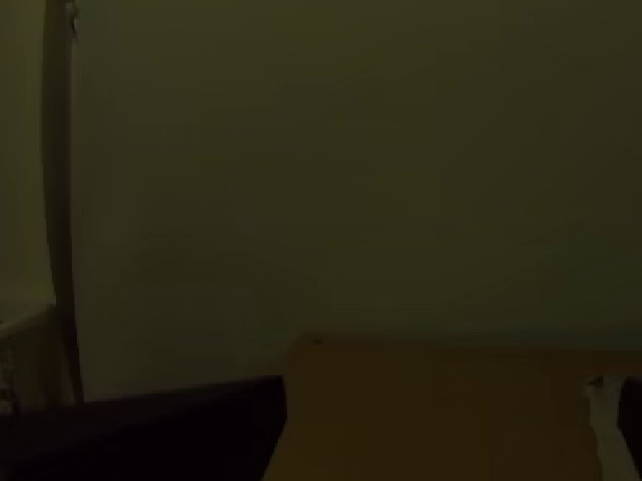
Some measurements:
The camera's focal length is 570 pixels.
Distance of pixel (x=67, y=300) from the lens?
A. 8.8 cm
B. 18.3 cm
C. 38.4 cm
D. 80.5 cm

D

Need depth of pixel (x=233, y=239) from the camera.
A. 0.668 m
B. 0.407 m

A

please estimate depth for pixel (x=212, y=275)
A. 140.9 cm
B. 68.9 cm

B

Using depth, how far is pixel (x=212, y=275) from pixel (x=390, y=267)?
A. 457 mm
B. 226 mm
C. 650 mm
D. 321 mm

B

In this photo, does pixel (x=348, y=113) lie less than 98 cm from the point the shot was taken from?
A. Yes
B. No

A

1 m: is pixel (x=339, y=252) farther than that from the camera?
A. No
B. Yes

A

